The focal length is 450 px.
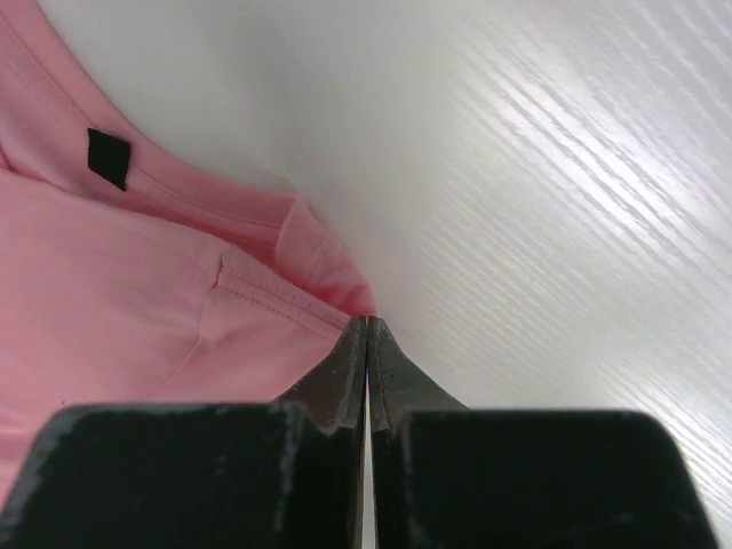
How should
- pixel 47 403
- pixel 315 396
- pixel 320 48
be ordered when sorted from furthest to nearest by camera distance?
1. pixel 47 403
2. pixel 320 48
3. pixel 315 396

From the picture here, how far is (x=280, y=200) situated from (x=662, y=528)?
0.582 feet

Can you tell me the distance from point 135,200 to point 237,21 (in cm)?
8.7

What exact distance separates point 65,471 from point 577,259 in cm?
19.1

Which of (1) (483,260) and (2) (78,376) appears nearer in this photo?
(1) (483,260)

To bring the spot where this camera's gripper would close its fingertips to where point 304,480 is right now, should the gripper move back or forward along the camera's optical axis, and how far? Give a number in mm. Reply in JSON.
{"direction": "back", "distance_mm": 110}

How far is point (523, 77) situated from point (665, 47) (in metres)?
0.048

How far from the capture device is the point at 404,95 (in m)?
0.175

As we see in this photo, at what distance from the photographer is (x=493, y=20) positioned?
0.162 meters

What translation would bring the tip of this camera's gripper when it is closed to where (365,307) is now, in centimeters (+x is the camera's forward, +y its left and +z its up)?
(5.3, -0.1, 0.1)

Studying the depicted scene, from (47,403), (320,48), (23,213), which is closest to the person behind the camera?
(320,48)

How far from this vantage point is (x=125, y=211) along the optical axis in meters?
0.201

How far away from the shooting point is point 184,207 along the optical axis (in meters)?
0.197

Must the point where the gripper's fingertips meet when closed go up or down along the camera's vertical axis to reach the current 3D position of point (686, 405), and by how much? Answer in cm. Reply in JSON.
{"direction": "down", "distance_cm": 4.5}

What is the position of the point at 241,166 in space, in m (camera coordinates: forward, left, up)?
(0.193, 0.053, 0.045)

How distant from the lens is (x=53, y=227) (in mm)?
209

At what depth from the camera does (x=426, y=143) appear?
18.0 centimetres

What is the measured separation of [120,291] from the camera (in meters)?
0.212

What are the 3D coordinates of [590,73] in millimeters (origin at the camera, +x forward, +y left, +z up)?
(164, -82, 72)

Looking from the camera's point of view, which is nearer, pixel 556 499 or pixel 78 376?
pixel 556 499

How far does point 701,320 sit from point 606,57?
116 mm

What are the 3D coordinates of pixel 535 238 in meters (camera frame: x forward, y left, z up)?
(0.188, -0.070, 0.014)

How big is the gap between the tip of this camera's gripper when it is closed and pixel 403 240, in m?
0.058

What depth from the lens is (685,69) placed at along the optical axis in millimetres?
159

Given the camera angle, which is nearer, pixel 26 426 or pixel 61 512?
pixel 61 512

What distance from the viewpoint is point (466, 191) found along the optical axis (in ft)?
0.606

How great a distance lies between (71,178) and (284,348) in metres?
0.120
